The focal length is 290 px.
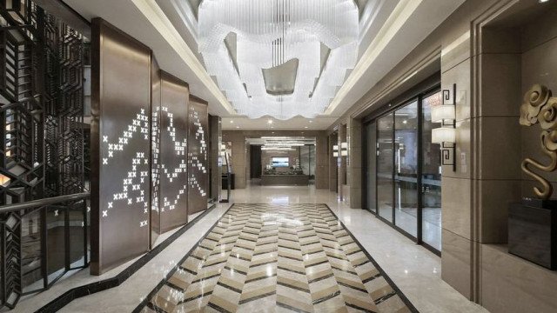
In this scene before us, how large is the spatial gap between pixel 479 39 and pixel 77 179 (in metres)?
7.40

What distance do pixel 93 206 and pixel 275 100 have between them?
17.5 ft

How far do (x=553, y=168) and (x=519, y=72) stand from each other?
1.09m

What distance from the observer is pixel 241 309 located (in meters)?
2.87

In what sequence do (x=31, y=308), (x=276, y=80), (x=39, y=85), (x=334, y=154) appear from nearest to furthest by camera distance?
(x=31, y=308) < (x=39, y=85) < (x=276, y=80) < (x=334, y=154)

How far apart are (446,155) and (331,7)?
83.0 inches

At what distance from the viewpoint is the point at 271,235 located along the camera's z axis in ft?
19.1

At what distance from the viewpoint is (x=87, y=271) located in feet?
11.9

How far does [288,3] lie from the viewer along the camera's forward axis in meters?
3.12

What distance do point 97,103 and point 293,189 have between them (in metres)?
12.3

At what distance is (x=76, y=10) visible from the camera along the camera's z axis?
336 cm

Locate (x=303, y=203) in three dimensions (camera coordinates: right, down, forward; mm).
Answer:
(875, 1643, 10297)

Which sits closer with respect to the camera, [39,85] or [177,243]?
[39,85]

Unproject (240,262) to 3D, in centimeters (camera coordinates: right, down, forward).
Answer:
(-55, 154, 425)

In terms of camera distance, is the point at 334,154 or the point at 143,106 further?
the point at 334,154

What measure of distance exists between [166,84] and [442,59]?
15.4ft

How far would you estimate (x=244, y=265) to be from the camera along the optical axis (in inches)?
162

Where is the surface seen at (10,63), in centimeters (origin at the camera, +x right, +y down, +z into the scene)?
(-275, -96, 299)

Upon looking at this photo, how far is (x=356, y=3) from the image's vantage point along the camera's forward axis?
149 inches

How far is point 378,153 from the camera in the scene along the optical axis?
7812 mm

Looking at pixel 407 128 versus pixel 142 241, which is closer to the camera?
pixel 142 241

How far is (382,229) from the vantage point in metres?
6.16

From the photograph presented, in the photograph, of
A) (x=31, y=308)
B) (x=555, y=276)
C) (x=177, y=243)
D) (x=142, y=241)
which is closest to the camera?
(x=555, y=276)
